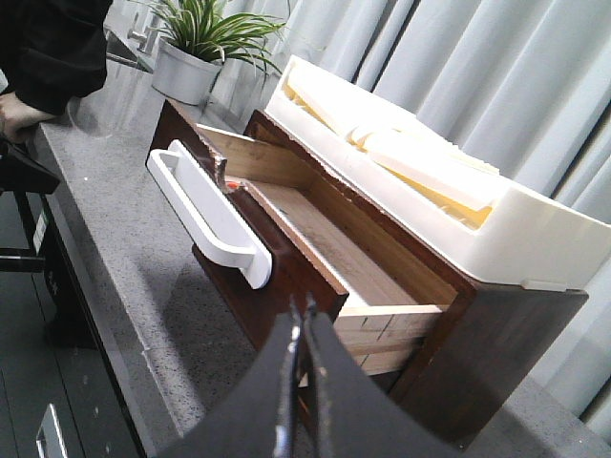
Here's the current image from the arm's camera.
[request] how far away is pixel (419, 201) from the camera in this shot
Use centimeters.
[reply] 38.5 centimeters
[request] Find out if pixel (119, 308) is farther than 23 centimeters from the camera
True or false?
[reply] True
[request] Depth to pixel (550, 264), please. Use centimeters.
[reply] 40.8 centimeters
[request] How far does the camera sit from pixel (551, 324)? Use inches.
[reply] 18.9 inches
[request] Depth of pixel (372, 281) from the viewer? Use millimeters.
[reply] 479 millimeters
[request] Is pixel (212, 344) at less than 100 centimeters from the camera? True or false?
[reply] True
